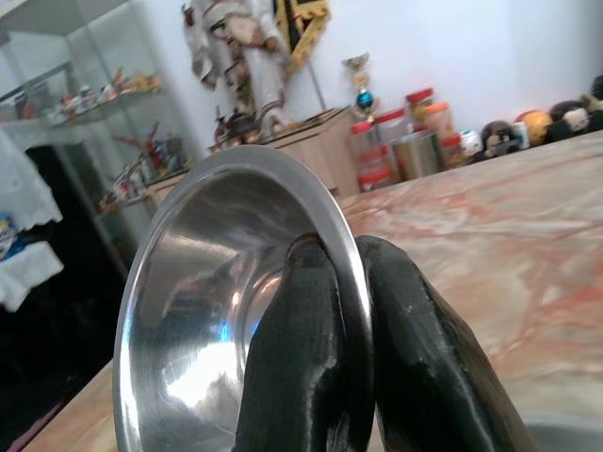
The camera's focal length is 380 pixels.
Operator: Please determine whether the spot at [343, 273] is closer to the camera than the spot at [233, 58].
Robot: Yes
Operator: Estimate how far from the lens the spot at [187, 271] is.
Robot: Roughly 159 mm
Operator: Find the distance between the spot at [280, 217] and the spot at [245, 320].
Robot: Roughly 55 mm
Operator: Relative to the camera, is the spot at [245, 320] nearer than the spot at [280, 217]?
Robot: No
Operator: What's nearer the camera in this picture, the spot at [368, 224] or the spot at [159, 409]?
Robot: The spot at [159, 409]
